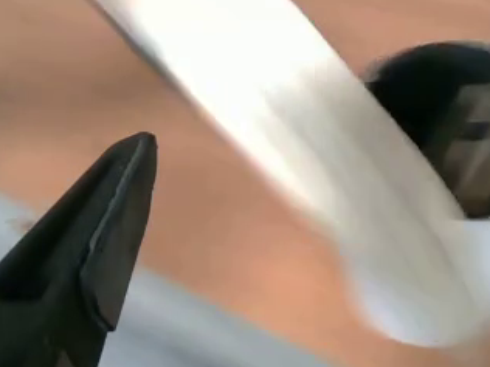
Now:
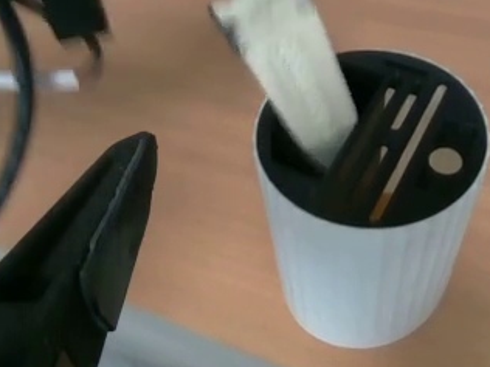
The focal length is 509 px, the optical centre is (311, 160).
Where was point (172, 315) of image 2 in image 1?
[231, 304]
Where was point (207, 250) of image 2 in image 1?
[266, 242]
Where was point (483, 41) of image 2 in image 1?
out of view
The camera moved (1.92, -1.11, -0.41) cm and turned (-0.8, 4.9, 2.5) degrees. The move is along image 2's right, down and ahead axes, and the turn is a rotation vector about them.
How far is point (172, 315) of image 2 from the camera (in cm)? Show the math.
In image 1: (231, 304)
Lens distortion: small
Corrected for the turn = (231, 304) rotated by (0.8, -4.9, -2.5) degrees = (192, 303)
Shift in x = 192 - 172 = 20 px
Pixels from centre = 192 - 311 = -119 px
Depth = (focal length * move right - pixels from centre * move ahead) / shift = (509 * 1.92 - (-119) * (-0.41)) / 20 = (977.28 - 48.79) / 20 = 928.49 / 20 = 46.4 cm
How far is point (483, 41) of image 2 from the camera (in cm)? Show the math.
In image 1: out of view, so can't triangulate
Depth by eye: about 65.4 cm
